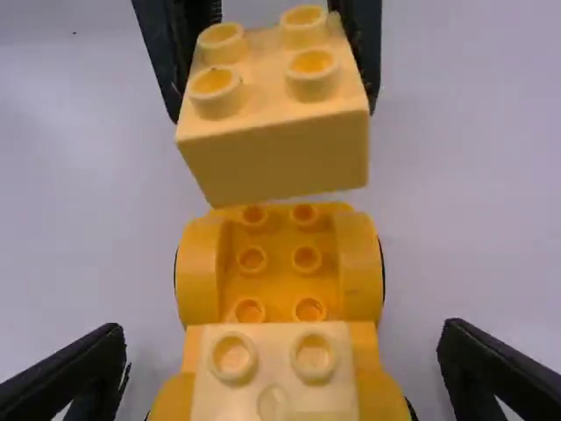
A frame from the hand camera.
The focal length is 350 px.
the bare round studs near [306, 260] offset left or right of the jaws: right 0.6 cm
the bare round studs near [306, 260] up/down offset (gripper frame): up 1.7 cm
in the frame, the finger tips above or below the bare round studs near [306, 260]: below
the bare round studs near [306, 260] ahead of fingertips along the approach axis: 1.4 cm
